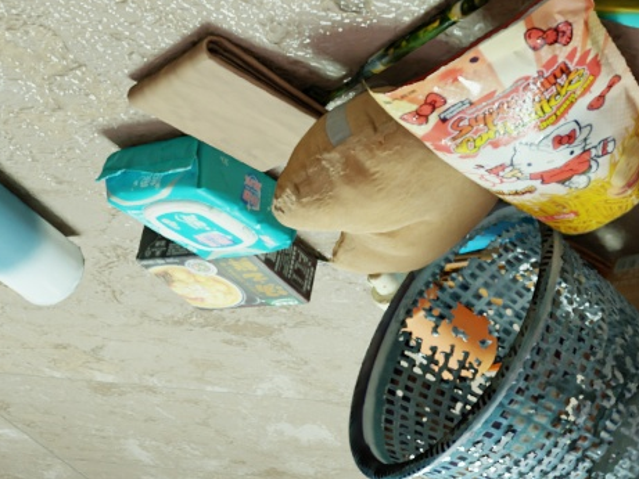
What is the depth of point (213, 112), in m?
0.817
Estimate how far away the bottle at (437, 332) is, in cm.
107.1
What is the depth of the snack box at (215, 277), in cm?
107.3
